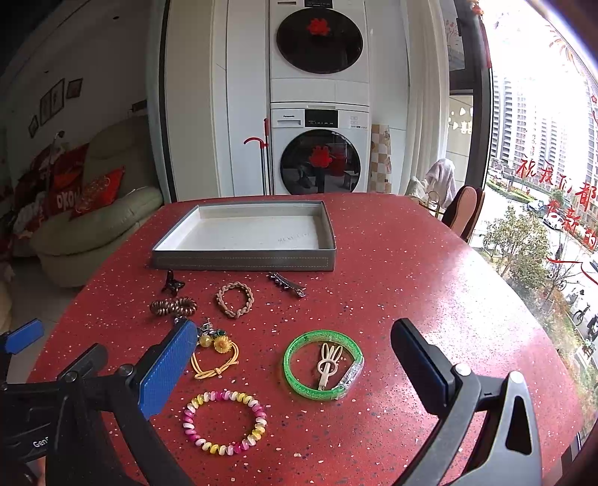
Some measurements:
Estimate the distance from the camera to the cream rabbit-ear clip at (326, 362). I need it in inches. Around 8.0 in.
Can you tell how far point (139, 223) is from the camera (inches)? Point (139, 223) sits about 36.4 in away.
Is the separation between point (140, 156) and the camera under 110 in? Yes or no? yes
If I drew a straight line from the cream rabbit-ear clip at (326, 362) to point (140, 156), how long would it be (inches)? About 65.1 in.
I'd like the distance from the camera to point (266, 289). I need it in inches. The camera is 11.8 in from point (266, 289).
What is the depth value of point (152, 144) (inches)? The depth is 38.1 in.
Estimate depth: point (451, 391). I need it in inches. Maybe 2.1 in.
